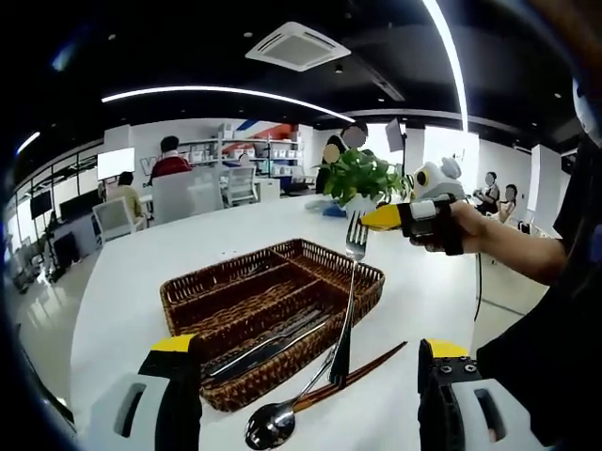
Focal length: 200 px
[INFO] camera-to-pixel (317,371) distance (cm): 21.0
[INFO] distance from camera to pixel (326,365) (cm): 21.9
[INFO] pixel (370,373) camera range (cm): 20.2
